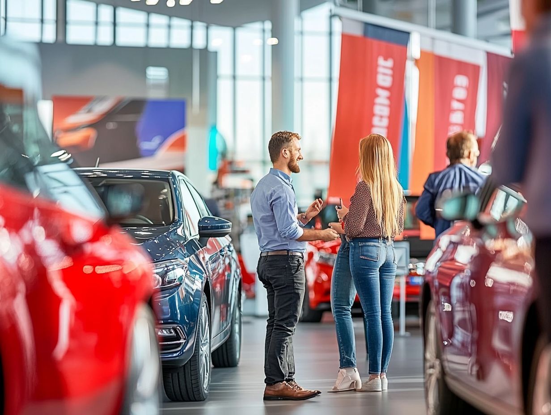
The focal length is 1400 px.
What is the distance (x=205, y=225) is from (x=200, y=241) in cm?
39

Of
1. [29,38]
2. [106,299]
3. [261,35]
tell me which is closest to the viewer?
[106,299]

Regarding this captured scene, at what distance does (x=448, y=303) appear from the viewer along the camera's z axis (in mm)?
6687

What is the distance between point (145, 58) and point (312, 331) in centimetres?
1430

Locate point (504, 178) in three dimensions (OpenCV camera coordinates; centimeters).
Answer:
(62, -8, 383)

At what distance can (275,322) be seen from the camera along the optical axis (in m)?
9.75

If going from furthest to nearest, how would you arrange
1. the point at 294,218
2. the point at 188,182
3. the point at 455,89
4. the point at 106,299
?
the point at 455,89 > the point at 188,182 > the point at 294,218 > the point at 106,299

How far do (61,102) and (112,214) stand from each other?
25.2 m

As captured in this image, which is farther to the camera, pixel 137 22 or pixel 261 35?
pixel 261 35

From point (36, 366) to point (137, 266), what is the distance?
1.05 metres

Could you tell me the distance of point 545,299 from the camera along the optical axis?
359 centimetres

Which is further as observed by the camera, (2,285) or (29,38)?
(29,38)

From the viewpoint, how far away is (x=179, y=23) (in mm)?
36001

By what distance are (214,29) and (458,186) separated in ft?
97.6

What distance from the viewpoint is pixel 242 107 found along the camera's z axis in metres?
50.9

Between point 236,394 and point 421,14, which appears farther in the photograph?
point 421,14

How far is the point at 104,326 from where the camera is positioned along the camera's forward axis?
4446mm

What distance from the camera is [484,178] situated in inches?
485

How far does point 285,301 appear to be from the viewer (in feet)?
31.7

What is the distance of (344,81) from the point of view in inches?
767

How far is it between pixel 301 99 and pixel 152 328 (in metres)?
46.2

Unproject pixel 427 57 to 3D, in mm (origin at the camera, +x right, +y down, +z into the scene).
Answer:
(2244, -2217, 20662)

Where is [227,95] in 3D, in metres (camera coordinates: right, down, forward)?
(-1.74, -4.09, 51.17)
